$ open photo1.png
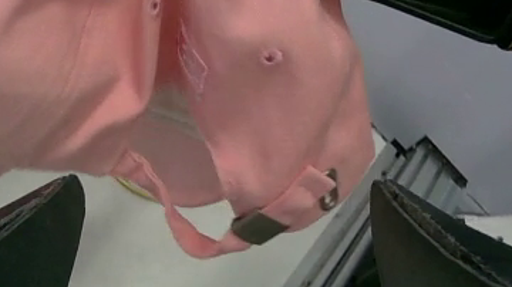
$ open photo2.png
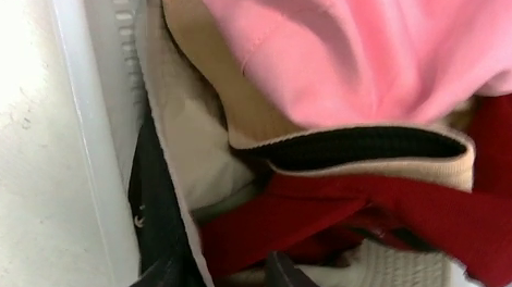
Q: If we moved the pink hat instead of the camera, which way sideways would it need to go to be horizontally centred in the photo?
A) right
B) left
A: B)
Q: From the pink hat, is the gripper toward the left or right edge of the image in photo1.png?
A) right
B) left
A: A)
